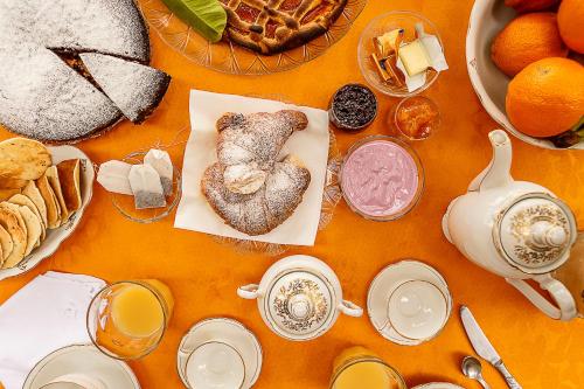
Relative to the camera, the white napkin at pixel (208, 155) sits at a depth of 4.2 ft.
Relative to the camera, the white ceramic teapot at pixel (515, 230) sits at a depth of 3.7 ft.
Relative to the camera, the white saucer at pixel (224, 337) sits at a depth of 4.2 ft.
Relative to the camera, the spot at (333, 147) sits at a depth of 4.3 ft.
Relative to the camera, the glass of orange juice at pixel (130, 318) sits at a depth of 4.2 ft.
